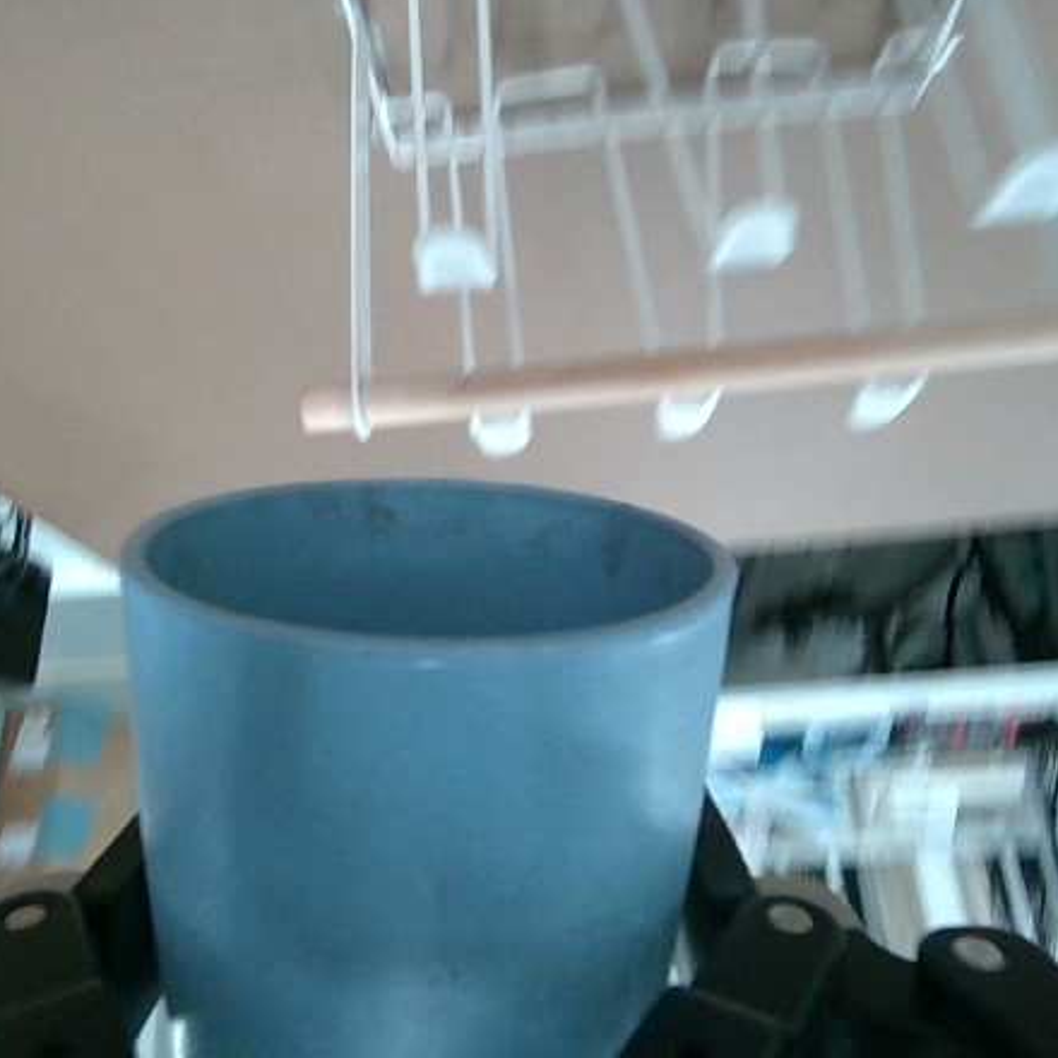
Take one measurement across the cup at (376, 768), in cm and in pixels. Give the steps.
Actual size ≈ 6.6 cm
Endpoints: (138, 768), (705, 768)
Size in the image = 705 − 138 = 567 px
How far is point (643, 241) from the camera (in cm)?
49.0
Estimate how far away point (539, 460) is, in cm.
73.6
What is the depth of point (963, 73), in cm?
39.5
